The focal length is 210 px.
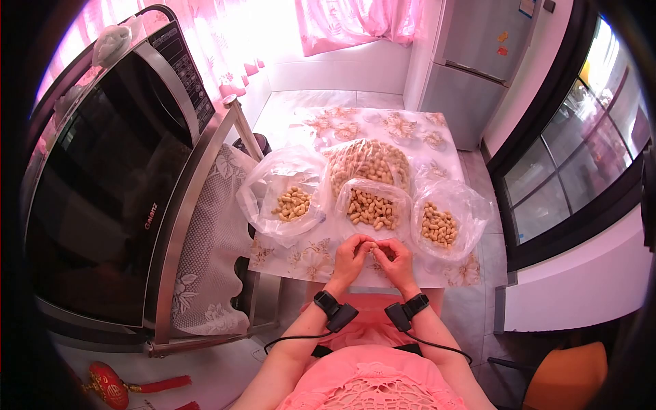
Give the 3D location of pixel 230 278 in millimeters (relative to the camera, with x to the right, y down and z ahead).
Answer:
(-274, 195, 447)

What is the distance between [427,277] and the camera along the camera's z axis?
46.1cm

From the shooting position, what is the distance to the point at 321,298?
0.40m

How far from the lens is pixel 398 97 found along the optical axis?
1610 millimetres

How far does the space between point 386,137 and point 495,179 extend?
3.513 feet

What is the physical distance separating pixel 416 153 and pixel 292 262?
50.1 centimetres

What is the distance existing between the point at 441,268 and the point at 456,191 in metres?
0.20

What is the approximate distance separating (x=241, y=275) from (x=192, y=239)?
0.31 m

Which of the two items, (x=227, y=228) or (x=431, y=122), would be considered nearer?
(x=227, y=228)

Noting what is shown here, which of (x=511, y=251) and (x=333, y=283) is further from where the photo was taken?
(x=511, y=251)

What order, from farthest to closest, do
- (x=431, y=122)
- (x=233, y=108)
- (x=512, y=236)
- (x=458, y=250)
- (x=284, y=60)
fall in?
(x=284, y=60)
(x=512, y=236)
(x=431, y=122)
(x=458, y=250)
(x=233, y=108)

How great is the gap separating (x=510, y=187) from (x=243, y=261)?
6.463ft

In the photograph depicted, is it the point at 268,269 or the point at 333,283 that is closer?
the point at 333,283

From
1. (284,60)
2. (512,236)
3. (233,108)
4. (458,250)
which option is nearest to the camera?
(233,108)

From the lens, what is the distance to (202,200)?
0.38 metres

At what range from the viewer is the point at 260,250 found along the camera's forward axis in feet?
1.66

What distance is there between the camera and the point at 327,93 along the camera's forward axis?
1658 millimetres

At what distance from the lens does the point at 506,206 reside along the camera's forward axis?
1.05m

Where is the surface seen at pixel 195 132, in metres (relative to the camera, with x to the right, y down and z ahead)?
(-0.258, -0.122, 0.294)

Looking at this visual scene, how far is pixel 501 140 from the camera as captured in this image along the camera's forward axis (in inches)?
41.81

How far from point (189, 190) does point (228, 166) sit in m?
0.16

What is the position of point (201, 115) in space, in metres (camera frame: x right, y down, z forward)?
(-0.275, -0.169, 0.323)

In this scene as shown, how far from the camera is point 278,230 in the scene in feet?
1.47
